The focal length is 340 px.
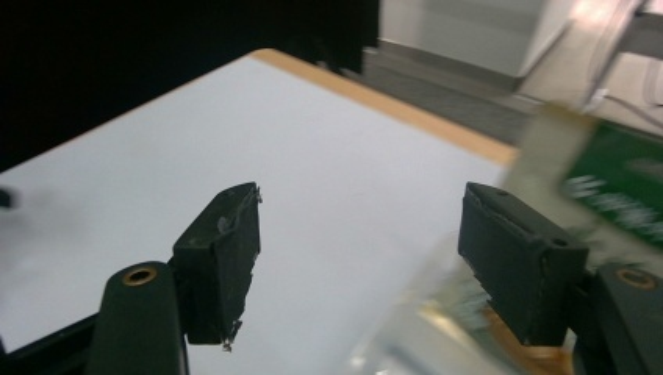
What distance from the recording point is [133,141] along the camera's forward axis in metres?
0.443

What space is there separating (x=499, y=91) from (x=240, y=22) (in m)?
1.145

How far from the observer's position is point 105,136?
0.454 metres

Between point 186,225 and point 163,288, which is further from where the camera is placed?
point 186,225

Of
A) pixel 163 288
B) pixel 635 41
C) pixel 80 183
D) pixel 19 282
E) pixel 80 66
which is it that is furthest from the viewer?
pixel 635 41

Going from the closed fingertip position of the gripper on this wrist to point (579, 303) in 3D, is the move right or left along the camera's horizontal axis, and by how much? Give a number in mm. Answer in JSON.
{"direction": "right", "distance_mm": 39}

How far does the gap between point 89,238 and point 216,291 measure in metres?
0.349

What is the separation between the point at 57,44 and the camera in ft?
2.674

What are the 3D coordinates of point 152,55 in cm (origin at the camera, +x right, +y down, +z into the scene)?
(-53.7, -39.7, 101.6)

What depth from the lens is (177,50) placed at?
1.074 meters

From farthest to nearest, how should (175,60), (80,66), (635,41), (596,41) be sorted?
(596,41) → (635,41) → (175,60) → (80,66)

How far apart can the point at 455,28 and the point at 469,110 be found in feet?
1.289

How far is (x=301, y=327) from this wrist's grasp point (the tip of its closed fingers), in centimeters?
19.0

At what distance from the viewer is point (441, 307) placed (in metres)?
0.272

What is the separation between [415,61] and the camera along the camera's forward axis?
1.746 metres

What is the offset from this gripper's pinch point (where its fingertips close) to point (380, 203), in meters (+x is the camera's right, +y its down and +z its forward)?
(0.042, 0.011, 0.235)

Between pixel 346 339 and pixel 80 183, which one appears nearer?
pixel 346 339

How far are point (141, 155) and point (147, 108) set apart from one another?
0.355 ft

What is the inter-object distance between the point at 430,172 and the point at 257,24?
1.154m

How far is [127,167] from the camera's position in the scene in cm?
40.9

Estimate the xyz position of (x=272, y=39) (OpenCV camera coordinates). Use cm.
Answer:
(-23.7, -60.3, 138.6)

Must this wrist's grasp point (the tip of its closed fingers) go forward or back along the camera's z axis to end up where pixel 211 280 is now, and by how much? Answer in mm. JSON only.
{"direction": "back", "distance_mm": 44}

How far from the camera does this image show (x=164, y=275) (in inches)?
2.51

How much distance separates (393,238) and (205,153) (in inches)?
9.83

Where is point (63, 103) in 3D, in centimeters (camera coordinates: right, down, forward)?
(-70.3, -21.9, 88.6)

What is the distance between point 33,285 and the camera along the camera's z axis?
1.004 ft

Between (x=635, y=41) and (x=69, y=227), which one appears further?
(x=635, y=41)
